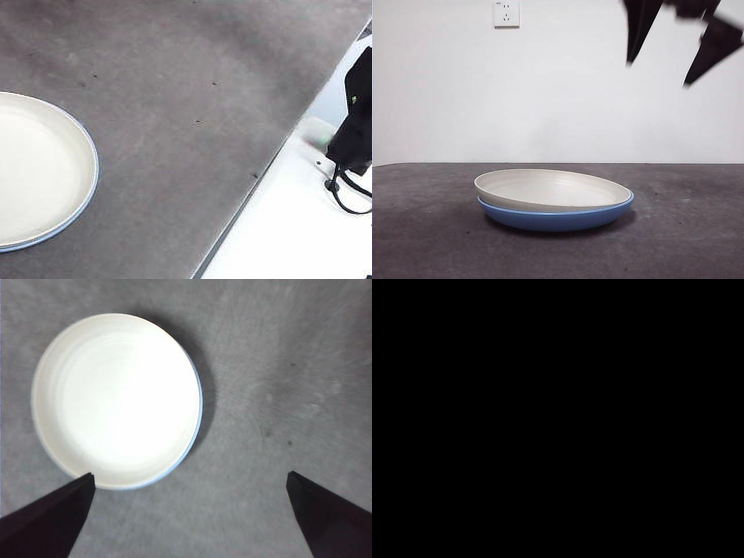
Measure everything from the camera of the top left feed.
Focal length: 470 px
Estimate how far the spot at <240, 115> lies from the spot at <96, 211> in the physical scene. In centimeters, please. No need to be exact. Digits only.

25

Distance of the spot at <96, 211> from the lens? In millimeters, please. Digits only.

499

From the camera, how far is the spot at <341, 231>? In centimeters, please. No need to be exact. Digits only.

55

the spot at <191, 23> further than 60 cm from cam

Yes.

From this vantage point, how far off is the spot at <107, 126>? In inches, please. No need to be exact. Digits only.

23

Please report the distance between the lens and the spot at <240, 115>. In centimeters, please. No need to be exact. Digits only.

64

